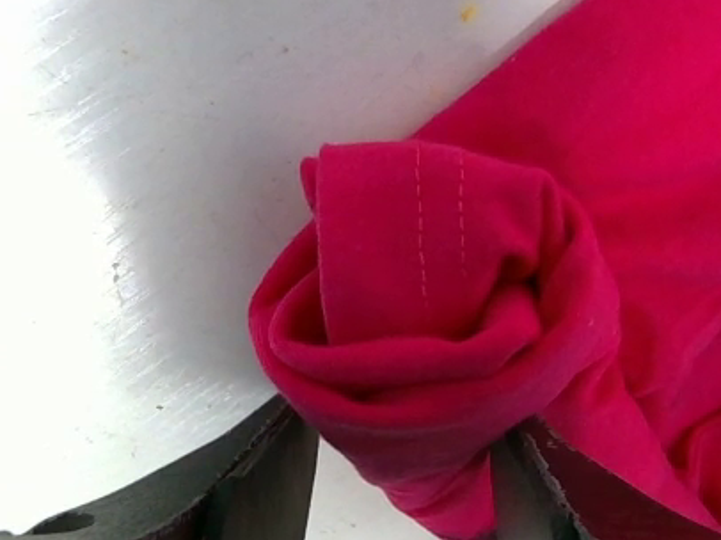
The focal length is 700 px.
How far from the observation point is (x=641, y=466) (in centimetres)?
15.9

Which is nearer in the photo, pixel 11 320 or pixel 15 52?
pixel 15 52

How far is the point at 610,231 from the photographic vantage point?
135mm

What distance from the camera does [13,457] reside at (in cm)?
14.6

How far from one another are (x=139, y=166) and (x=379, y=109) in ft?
0.132

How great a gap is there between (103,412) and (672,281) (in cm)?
12.1

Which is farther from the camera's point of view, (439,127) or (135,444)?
(135,444)

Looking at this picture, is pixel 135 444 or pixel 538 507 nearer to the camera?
pixel 538 507

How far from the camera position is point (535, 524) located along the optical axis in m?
0.084

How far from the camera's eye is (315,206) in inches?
4.42

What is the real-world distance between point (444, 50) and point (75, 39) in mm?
56

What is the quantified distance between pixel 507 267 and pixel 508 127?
2.5 centimetres

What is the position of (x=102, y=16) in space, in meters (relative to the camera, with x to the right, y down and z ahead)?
(-0.036, -0.036, 0.104)

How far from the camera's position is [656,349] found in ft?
0.494

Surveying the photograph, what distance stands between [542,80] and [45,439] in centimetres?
11.9

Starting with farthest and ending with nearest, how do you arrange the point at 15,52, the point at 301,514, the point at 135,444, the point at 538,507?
the point at 135,444, the point at 301,514, the point at 15,52, the point at 538,507

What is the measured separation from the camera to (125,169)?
4.62 inches

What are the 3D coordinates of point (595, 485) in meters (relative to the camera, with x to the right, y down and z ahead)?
(0.031, 0.028, 0.087)

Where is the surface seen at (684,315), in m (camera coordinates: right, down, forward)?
(0.073, 0.010, 0.149)

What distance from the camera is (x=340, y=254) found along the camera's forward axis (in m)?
0.112

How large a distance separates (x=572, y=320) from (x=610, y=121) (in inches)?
1.45

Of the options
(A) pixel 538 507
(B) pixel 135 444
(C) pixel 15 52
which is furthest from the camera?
(B) pixel 135 444

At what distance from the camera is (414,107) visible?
121mm
